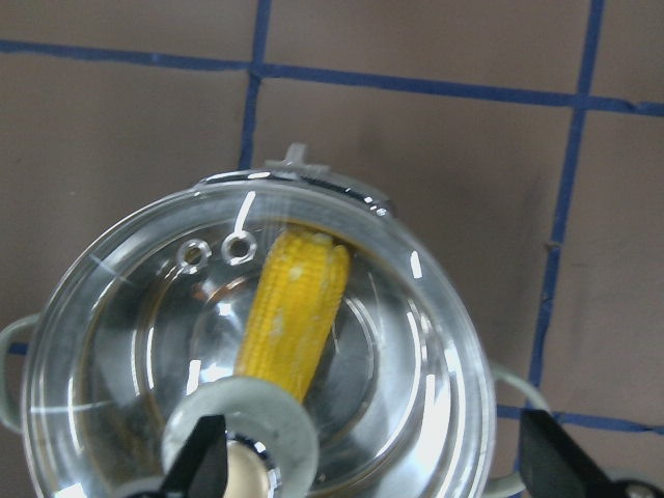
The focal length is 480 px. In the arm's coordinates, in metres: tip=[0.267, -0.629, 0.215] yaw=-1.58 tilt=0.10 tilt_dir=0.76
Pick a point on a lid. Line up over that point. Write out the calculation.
Lid: pixel (205, 287)
Where the gripper would land: (370, 329)
Error right in the picture ~ -0.108 m
Error up in the picture ~ 0.031 m
Picture right, in the arm's axes = (cos(yaw), sin(yaw)) = (cos(-1.58), sin(-1.58)) = (-0.009, -1.000)
Picture up, in the arm's axes = (-sin(yaw), cos(yaw)) = (1.000, -0.009)
Move = error right * picture right + error up * picture up = -0.108 * (-0.009, -1.000) + 0.031 * (1.000, -0.009) = (0.032, 0.108) m
New position = tip + move = (0.267, -0.629) + (0.032, 0.108) = (0.299, -0.521) m
Distance to move = sqrt(0.032**2 + 0.108**2) = 0.113 m
Lined up to begin with (within 0.02 m)? 0.113 >= 0.02, so no
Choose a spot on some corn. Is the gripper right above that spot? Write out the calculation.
Corn: pixel (305, 270)
Where the gripper would land: (370, 329)
Error right in the picture ~ -0.036 m
Error up in the picture ~ 0.045 m
Picture right, in the arm's axes = (cos(yaw), sin(yaw)) = (cos(-1.58), sin(-1.58)) = (-0.009, -1.000)
Picture up, in the arm's axes = (-sin(yaw), cos(yaw)) = (1.000, -0.009)
Move = error right * picture right + error up * picture up = -0.036 * (-0.009, -1.000) + 0.045 * (1.000, -0.009) = (0.045, 0.036) m
New position = tip + move = (0.267, -0.629) + (0.045, 0.036) = (0.312, -0.593) m
Distance to move = sqrt(0.045**2 + 0.036**2) = 0.058 m
Lined up (within 0.02 m)? 0.058 >= 0.02, so no
